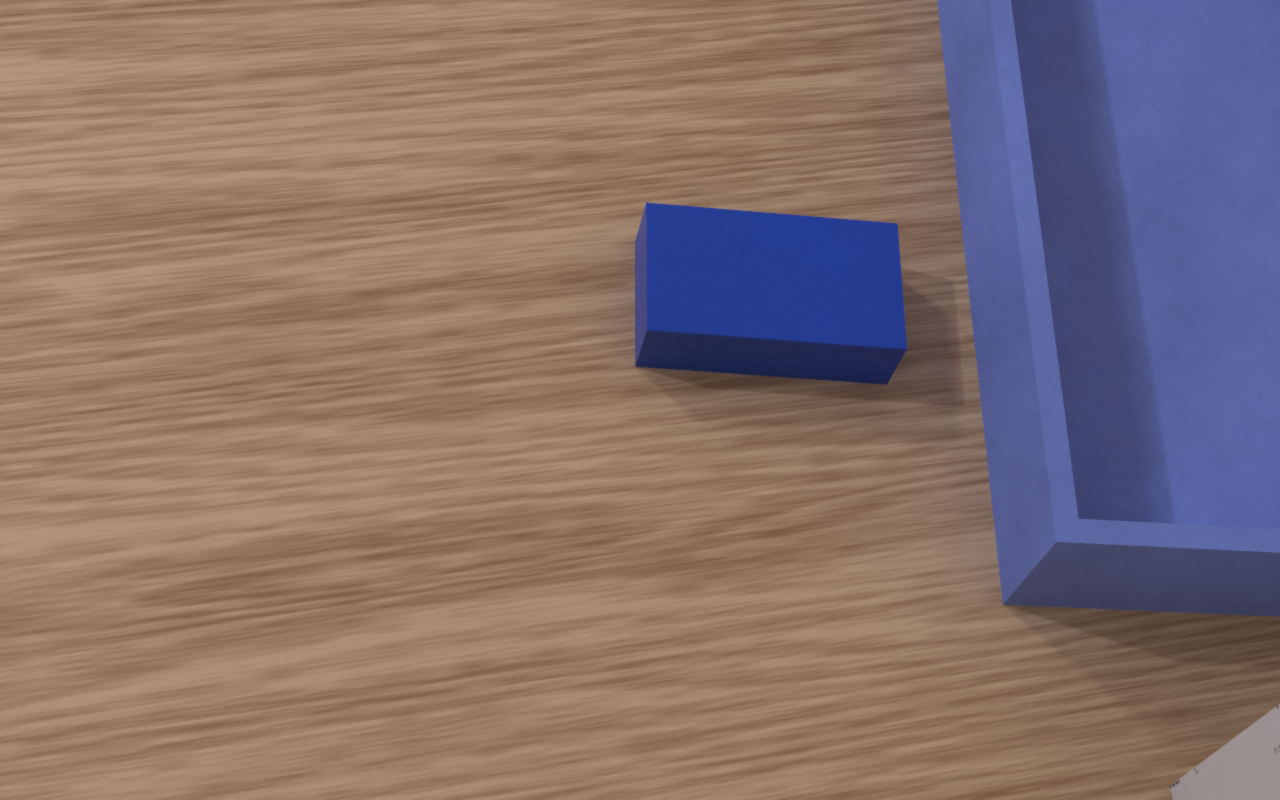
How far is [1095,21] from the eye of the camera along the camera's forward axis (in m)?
0.650

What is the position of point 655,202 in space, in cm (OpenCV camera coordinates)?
(0.5, -5.9, 59.4)

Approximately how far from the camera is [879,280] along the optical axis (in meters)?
0.567

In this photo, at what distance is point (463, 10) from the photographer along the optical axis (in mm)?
616

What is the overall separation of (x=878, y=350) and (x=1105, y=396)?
0.246 feet

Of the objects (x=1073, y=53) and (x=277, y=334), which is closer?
(x=277, y=334)

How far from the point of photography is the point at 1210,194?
624mm

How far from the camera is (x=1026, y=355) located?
54.2 cm

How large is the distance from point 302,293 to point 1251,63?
0.320 m

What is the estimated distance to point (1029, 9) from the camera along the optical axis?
648 mm

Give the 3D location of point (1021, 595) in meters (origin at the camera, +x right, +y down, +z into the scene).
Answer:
(0.105, 0.054, 0.544)

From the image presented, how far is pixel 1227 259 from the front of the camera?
24.15 inches

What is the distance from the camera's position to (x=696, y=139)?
0.607 meters

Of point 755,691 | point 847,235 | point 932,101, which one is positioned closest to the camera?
point 755,691

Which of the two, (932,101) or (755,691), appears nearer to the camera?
(755,691)

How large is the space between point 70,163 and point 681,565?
210 mm

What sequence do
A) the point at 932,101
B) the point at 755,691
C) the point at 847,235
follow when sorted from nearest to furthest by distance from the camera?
the point at 755,691 < the point at 847,235 < the point at 932,101

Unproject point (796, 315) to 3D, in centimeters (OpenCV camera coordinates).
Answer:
(4.4, -2.4, 55.8)

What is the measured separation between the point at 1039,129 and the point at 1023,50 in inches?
1.21

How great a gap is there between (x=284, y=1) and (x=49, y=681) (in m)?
0.224

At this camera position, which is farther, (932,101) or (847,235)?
(932,101)

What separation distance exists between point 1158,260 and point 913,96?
92 mm

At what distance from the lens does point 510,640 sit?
523mm
